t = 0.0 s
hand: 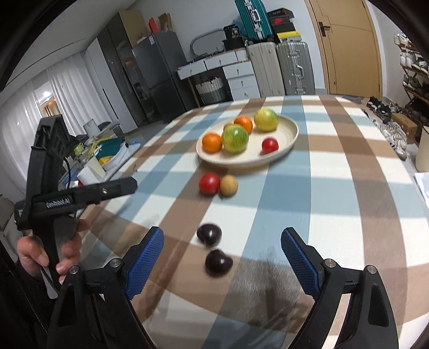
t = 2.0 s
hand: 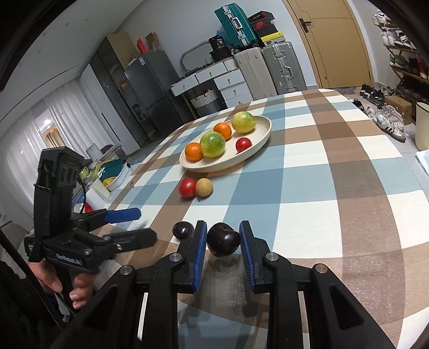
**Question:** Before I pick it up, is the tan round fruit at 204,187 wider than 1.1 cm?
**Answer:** yes

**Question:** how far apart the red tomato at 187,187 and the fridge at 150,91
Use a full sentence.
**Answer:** The actual distance between the red tomato at 187,187 and the fridge at 150,91 is close to 242.4 cm.

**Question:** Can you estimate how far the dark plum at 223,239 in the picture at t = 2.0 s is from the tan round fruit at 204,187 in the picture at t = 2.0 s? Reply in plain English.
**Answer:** Straight-line distance, the tan round fruit at 204,187 in the picture at t = 2.0 s to the dark plum at 223,239 in the picture at t = 2.0 s: 12.7 cm.

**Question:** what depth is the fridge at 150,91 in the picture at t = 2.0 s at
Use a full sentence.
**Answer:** The z-distance from the camera to the fridge at 150,91 in the picture at t = 2.0 s is 196.2 cm.

